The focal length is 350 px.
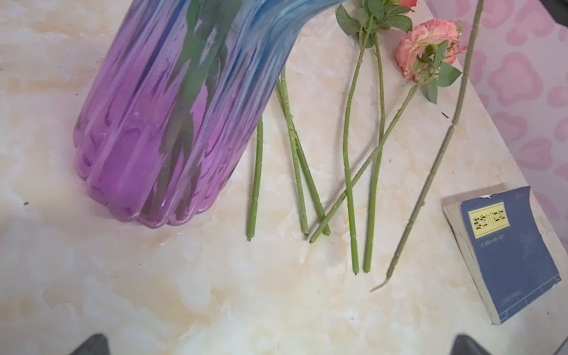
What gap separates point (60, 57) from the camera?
26.2cm

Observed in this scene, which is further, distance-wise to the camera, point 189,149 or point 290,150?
point 290,150

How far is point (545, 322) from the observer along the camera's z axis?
0.456m

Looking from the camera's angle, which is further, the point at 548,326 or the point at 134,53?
the point at 548,326

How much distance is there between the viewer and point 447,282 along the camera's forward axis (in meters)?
0.392

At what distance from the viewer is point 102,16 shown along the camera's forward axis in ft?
0.967

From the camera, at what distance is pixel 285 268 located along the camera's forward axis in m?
0.294

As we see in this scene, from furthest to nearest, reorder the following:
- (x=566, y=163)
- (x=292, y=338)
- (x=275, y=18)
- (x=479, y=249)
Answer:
(x=566, y=163), (x=479, y=249), (x=292, y=338), (x=275, y=18)

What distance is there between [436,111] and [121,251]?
1.545 feet

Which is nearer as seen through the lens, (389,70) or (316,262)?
(316,262)

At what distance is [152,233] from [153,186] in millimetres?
64

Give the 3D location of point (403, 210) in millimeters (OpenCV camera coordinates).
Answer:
(133, 34, 401)

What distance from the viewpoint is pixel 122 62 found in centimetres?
16.3

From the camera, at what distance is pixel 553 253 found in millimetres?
538

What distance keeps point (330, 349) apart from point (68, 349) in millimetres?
185

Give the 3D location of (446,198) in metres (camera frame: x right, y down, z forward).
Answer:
(0.206, 0.024, 0.454)

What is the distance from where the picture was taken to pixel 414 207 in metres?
0.413

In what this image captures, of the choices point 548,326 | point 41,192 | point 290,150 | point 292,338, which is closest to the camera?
point 41,192

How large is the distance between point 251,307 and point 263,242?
0.160 ft

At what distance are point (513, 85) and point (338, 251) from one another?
1.752ft

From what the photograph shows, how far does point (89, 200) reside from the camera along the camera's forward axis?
237mm

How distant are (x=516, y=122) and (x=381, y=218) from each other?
443mm

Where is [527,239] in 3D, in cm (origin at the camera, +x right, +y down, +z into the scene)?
(33.3, 7.8, 49.3)
